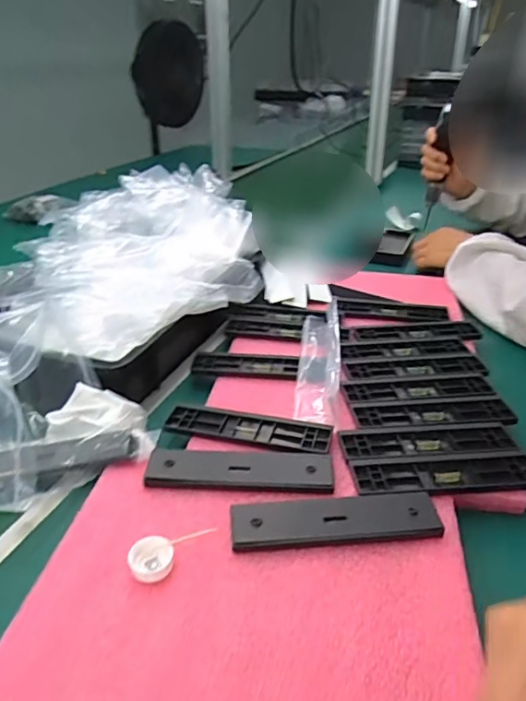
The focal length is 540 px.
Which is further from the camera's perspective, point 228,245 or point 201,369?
point 228,245

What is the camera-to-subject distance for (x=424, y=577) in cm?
37.8

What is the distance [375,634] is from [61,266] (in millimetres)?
575

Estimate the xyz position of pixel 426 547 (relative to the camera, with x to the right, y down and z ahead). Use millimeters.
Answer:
(122, 146, 401)

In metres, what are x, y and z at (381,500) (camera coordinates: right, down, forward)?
(0.095, 0.120, 0.433)

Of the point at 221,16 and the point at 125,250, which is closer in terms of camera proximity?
the point at 125,250

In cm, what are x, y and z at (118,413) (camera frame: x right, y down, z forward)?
(-13.8, 6.1, 51.7)

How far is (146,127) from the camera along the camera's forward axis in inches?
96.83

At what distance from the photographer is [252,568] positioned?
15.25 inches

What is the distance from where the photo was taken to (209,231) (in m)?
0.808

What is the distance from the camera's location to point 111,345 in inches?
22.22

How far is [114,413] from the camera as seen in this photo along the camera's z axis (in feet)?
1.695

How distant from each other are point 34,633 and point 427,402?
40.2cm

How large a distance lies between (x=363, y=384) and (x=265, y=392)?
0.350 feet

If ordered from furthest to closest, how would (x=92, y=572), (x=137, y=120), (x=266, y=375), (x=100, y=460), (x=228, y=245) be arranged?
(x=137, y=120) > (x=228, y=245) > (x=266, y=375) > (x=100, y=460) > (x=92, y=572)

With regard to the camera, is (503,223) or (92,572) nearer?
(92,572)

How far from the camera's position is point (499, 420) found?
53.2cm

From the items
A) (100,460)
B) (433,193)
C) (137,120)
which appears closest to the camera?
(100,460)

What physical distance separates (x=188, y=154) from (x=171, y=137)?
0.324m

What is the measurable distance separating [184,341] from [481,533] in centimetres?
43.6

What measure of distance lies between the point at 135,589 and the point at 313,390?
0.914 ft

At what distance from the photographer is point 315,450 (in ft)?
1.601

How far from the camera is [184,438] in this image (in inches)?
20.34
